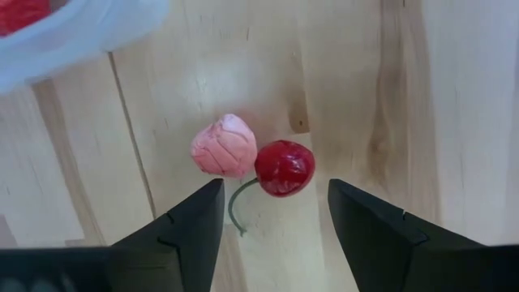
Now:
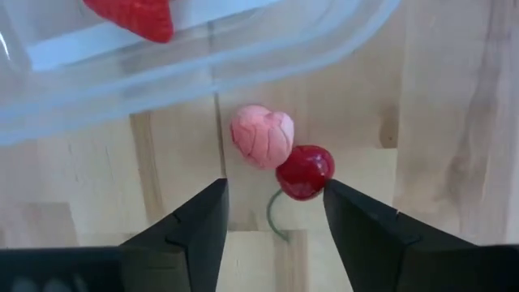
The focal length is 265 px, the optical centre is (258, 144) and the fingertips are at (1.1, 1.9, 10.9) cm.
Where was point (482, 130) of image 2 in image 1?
[395, 103]
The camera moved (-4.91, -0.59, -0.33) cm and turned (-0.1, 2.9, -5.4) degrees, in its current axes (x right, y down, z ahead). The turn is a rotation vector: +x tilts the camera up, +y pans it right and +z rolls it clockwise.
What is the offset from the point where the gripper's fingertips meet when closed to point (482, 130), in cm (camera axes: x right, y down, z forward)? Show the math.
In image 1: (395, 103)
Lens distortion: small
Without the rotation = (395, 103) rotated by (0.1, -2.9, 5.4) degrees = (382, 116)
Shift in x = 382 - 482 = -100 px
Pixels from centre = 382 - 258 = 124 px
Depth = (focal length · move right - pixels from centre · move ahead) / shift = (265 · (-4.91) - 124 · (-0.33)) / (-100) = (-1301.15 - (-40.92)) / (-100) = -1260.23 / (-100) = 12.6 cm
Right of the camera ≈ 10.8 cm
Down from the camera ≈ -0.7 cm
Offset = (right, down, depth) - fingertips = (10.8, -0.7, 12.6) - (1.1, 1.9, 10.9) = (9.7, -2.6, 1.7) cm
Between the fingers? no
